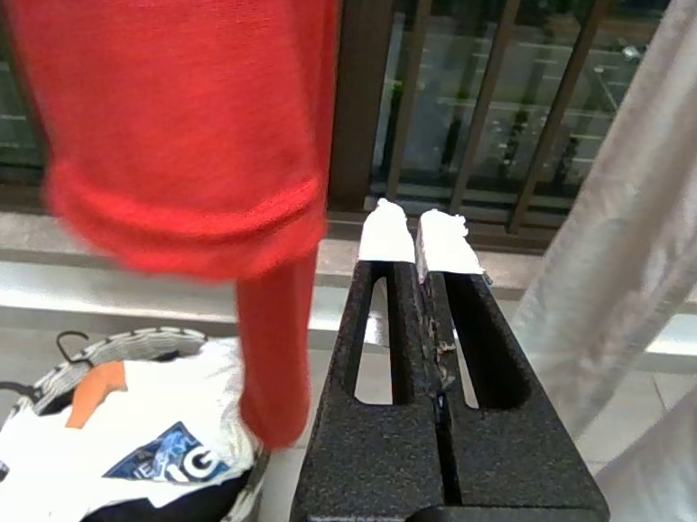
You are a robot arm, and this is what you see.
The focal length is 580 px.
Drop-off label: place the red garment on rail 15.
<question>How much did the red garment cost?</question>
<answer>I can't tell its price from the photo.</answer>
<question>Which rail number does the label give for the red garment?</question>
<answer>Rail 15</answer>
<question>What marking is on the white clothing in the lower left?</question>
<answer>A blue graphic with white lettering</answer>
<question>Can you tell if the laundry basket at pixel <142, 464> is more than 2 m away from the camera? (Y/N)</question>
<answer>N</answer>
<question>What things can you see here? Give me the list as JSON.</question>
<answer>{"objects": ["red knit garment", "basket", "white clothing with a blue print", "hanger hook", "black gripper with white tips", "pale curtain", "window with dark bars", "tiled floor"]}</answer>
